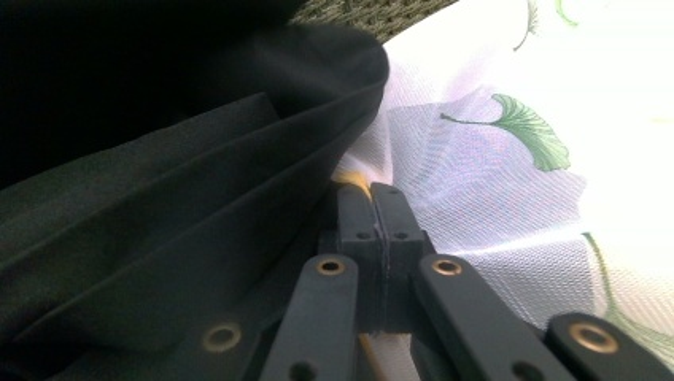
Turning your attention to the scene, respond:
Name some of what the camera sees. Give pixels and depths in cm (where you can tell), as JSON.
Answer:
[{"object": "garment", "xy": [175, 207]}, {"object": "white cloth", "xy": [517, 183], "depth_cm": 17.1}]

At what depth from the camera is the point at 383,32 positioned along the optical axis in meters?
0.286

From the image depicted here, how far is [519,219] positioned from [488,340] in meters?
0.126

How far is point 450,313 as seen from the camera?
2.45 inches

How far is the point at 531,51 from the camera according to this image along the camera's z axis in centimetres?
20.9

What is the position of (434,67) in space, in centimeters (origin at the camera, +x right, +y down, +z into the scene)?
(5.6, -7.0, 19.8)

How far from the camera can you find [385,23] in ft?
0.931

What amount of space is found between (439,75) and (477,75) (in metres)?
0.026

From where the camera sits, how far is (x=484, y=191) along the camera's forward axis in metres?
0.173

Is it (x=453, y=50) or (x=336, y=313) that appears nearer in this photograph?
(x=336, y=313)

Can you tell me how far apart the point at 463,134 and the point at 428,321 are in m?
0.138

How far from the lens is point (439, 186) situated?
179mm

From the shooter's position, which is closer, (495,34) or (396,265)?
(396,265)

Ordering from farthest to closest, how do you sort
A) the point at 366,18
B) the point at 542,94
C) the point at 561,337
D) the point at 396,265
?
the point at 366,18 → the point at 542,94 → the point at 396,265 → the point at 561,337

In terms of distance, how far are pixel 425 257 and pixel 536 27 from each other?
0.199m

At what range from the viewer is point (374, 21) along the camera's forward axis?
277mm

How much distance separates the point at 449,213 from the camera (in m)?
0.172

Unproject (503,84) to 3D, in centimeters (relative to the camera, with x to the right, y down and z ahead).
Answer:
(9.9, -6.2, 20.3)
